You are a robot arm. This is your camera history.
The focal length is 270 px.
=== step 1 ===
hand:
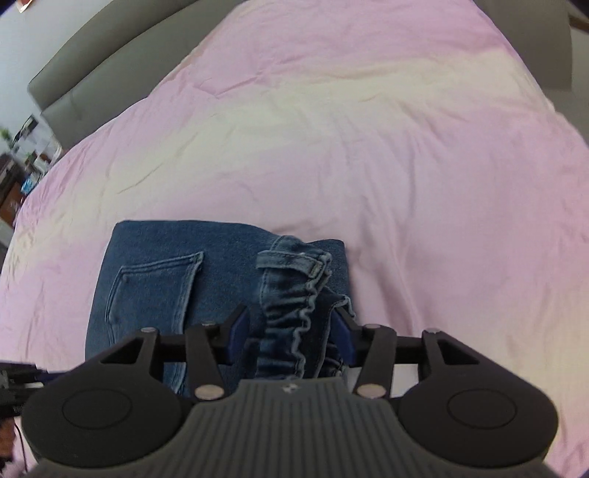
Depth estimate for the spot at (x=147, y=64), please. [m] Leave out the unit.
0.685
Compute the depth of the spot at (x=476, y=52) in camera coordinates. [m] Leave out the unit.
0.335
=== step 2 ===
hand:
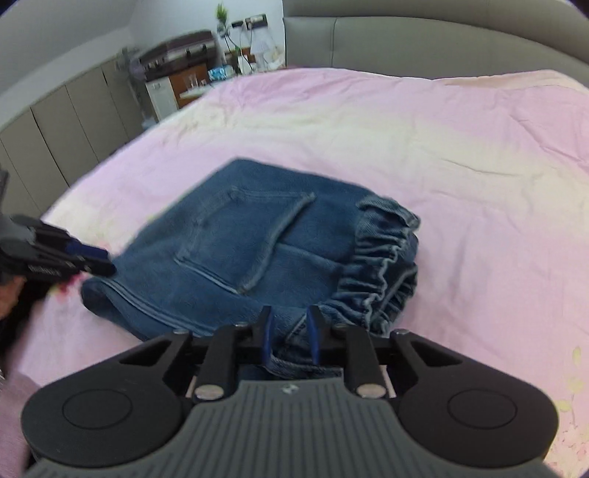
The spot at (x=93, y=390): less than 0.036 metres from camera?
No
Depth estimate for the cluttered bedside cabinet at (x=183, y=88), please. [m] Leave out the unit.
1.376
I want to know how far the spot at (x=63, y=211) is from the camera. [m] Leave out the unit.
0.442
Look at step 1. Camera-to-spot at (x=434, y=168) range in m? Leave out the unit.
0.275
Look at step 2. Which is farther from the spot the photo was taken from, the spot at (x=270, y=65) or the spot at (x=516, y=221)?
spot at (x=270, y=65)
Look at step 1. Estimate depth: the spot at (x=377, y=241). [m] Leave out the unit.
0.257
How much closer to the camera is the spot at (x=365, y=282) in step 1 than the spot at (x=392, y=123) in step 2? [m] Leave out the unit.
0.208
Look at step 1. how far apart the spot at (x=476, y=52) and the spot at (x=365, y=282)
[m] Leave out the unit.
0.502
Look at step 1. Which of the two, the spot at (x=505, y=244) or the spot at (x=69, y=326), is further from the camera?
spot at (x=69, y=326)
